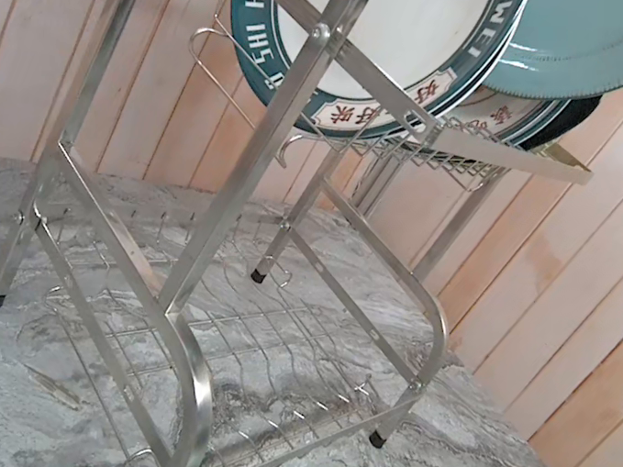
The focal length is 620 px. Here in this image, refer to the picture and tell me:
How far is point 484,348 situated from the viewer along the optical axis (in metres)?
0.93

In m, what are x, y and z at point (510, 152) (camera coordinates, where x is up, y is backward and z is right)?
(0.047, -0.373, 0.124)

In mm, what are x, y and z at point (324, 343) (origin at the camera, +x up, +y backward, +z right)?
(-116, -706, 17)

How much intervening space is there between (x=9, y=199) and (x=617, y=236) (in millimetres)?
735

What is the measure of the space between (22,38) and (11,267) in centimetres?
24.0

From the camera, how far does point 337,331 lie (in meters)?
0.74

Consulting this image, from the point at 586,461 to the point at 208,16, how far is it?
72.2 cm

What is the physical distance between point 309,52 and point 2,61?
43.2 cm

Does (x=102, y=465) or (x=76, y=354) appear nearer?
(x=102, y=465)

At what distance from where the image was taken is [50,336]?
506 millimetres

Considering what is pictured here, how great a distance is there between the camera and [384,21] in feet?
1.17

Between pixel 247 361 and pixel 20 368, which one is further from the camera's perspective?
pixel 247 361

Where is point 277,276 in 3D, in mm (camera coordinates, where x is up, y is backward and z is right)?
(-48, -759, -39)

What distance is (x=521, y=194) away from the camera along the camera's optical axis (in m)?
0.91

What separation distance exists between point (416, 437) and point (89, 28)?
1.729 ft

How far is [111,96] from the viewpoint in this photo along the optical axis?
701mm

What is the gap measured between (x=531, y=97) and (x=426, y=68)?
0.296 feet

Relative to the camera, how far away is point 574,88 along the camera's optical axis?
371 mm

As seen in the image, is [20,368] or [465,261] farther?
[465,261]

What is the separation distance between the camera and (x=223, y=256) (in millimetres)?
729

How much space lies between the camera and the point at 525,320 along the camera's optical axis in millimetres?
894

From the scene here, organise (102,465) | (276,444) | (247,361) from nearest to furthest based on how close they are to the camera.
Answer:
(102,465)
(276,444)
(247,361)

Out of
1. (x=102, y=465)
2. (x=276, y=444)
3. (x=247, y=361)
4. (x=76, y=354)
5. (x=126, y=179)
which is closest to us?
(x=102, y=465)
